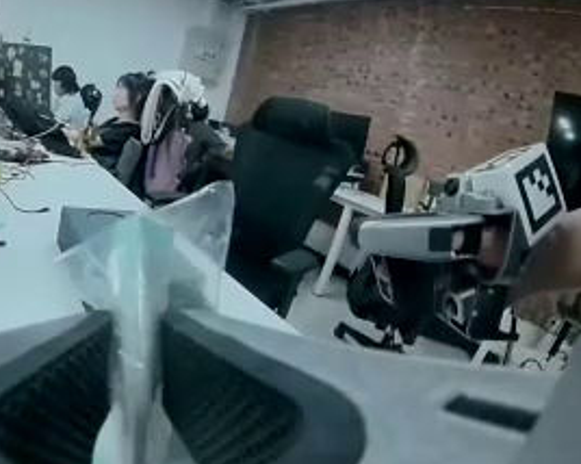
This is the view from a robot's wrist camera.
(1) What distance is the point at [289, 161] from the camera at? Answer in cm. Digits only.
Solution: 136.0
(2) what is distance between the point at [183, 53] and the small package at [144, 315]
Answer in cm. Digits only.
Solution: 422.8
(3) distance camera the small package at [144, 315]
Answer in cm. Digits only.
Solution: 9.4
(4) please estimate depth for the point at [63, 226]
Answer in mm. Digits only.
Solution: 442
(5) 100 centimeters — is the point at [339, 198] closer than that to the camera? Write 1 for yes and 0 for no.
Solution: 0
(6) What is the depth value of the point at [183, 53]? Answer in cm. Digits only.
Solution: 350.1
